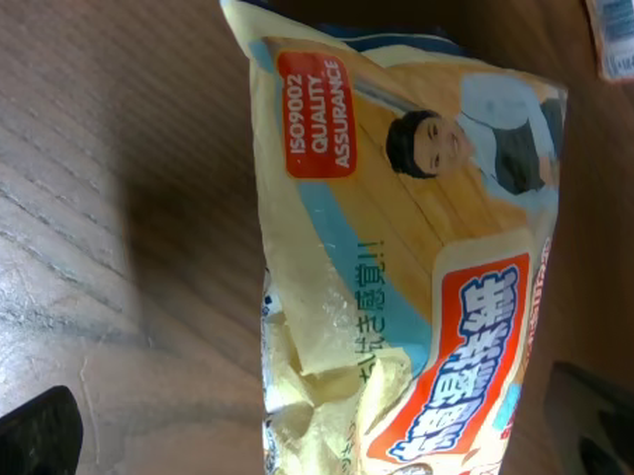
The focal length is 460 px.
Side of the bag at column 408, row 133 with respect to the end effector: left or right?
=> right
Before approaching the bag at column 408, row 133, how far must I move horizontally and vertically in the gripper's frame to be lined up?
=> right: 2.7 centimetres, up: 5.1 centimetres
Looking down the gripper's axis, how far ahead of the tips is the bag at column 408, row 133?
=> 4.0 centimetres
